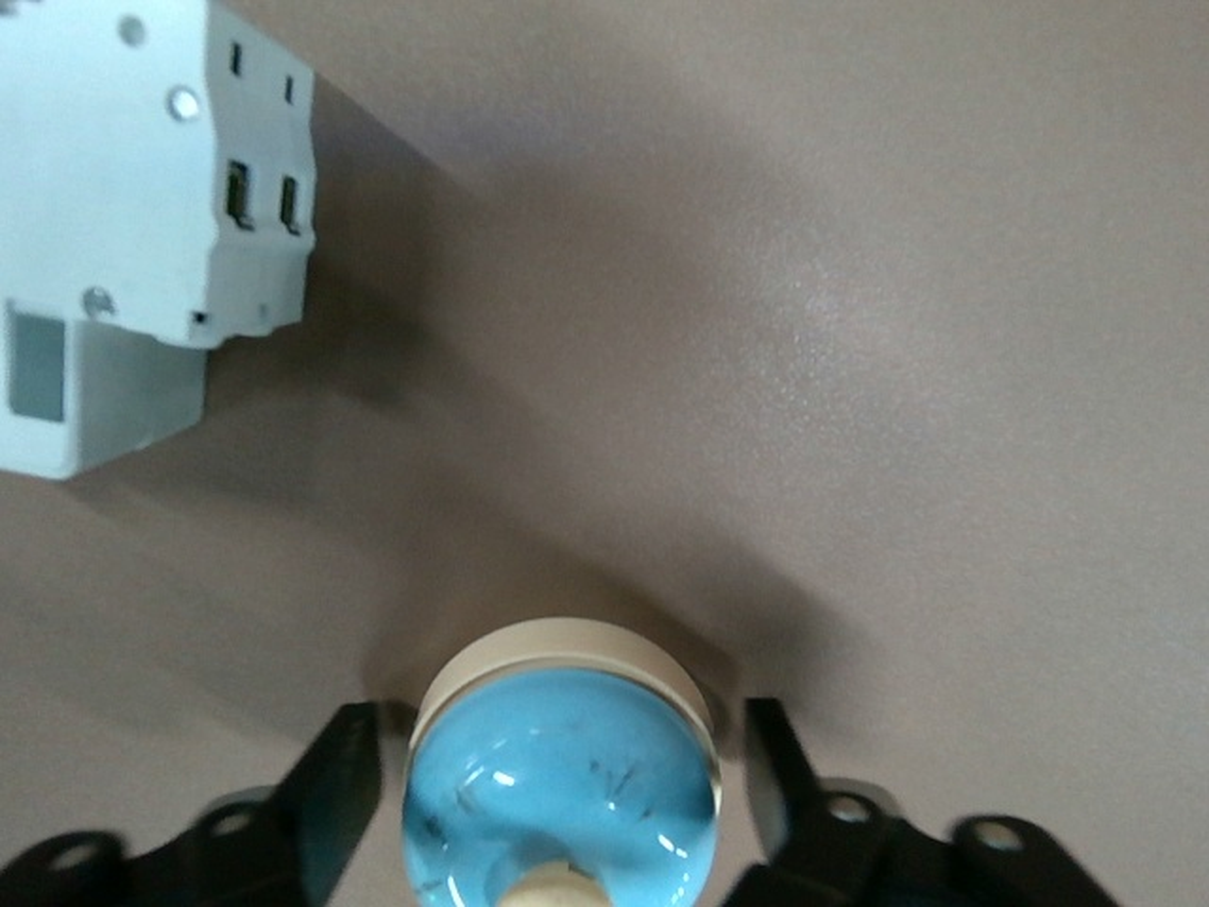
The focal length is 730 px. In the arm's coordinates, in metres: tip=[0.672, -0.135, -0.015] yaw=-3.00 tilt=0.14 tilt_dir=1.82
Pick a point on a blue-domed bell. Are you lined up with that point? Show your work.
Blue-domed bell: pixel (565, 787)
Spot straight below the gripper: (560, 722)
Gap right in the picture ≈ 0.002 m
Gap up in the picture ≈ 0.016 m, after correcting for the viewing angle (in raw pixels, the point is below the landing spot)
Picture right, in the arm's axes = (cos(yaw), sin(yaw)) = (cos(-3.00), sin(-3.00)) = (-0.990, -0.141)
Picture up, in the arm's axes = (-sin(yaw), cos(yaw)) = (0.141, -0.990)
Move = gap right × picture right + gap up × picture up = 0.002 × (-0.990, -0.141) + 0.016 × (0.141, -0.990) = (0.000, -0.016) m
Target = tip + move = (0.672, -0.135) + (0.000, -0.016) = (0.672, -0.151) m
Length of the move = √(0.000² + (-0.016)²) = 0.016 m
Lined up (within 0.02 m)? 0.016 < 0.02, so yes
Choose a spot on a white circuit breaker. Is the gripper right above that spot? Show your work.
White circuit breaker: pixel (131, 229)
Spot straight below the gripper: (560, 722)
Gap right in the picture ≈ -0.052 m
Gap up in the picture ≈ 0.104 m
Picture right, in the arm's axes = (cos(yaw), sin(yaw)) = (cos(-3.00), sin(-3.00)) = (-0.990, -0.141)
Picture up, in the arm's axes = (-sin(yaw), cos(yaw)) = (0.141, -0.990)
Move = gap right × picture right + gap up × picture up = -0.052 × (-0.990, -0.141) + 0.104 × (0.141, -0.990) = (0.066, -0.096) m
Target = tip + move = (0.672, -0.135) + (0.066, -0.096) = (0.738, -0.231) m
Length of the move = √(0.066² + (-0.096)²) = 0.116 m
Lined up (within 0.02 m)? 0.116 ≥ 0.02, so no
